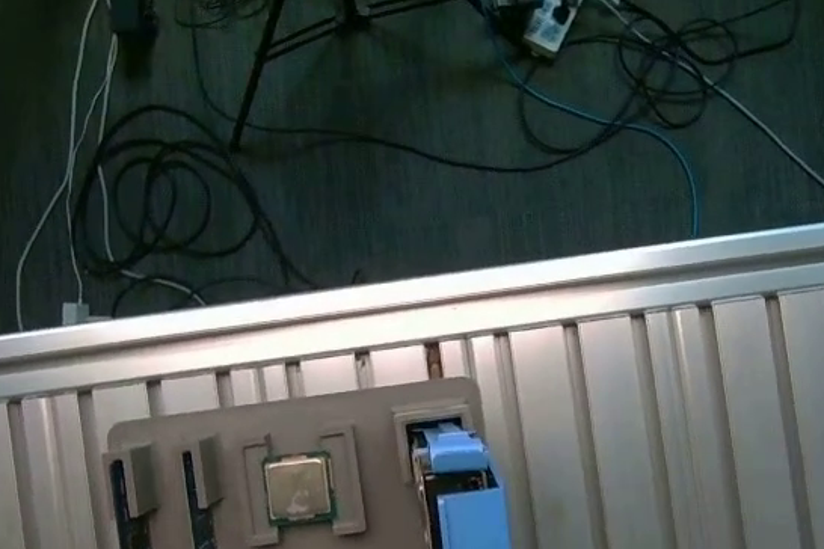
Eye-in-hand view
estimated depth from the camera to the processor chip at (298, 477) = 31.9 centimeters.
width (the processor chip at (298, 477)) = 3.5 centimeters.
